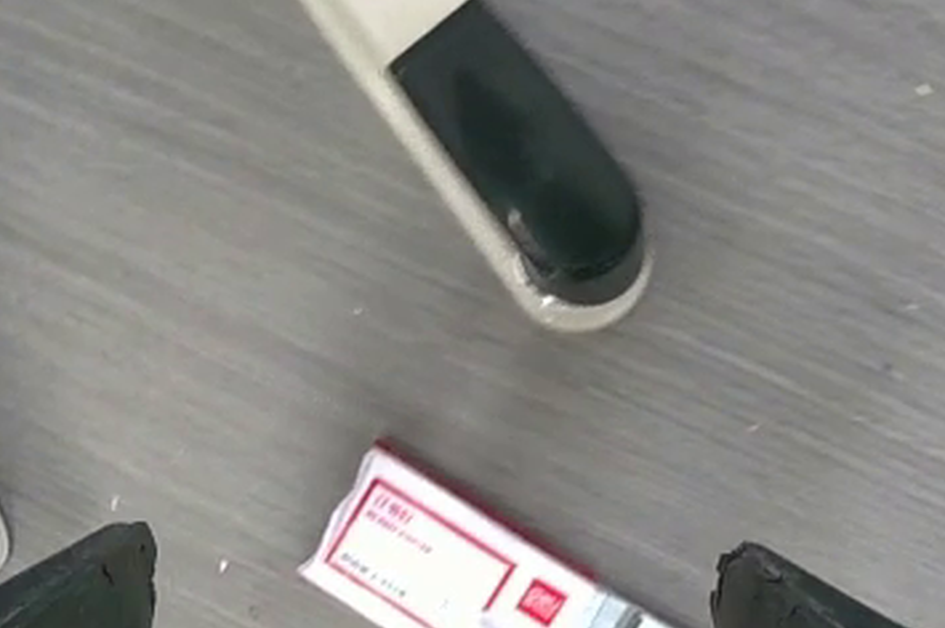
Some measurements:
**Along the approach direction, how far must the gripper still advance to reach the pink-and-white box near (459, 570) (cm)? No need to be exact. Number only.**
6

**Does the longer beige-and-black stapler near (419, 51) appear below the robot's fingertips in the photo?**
nope

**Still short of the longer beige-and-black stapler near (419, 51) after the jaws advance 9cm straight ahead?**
yep

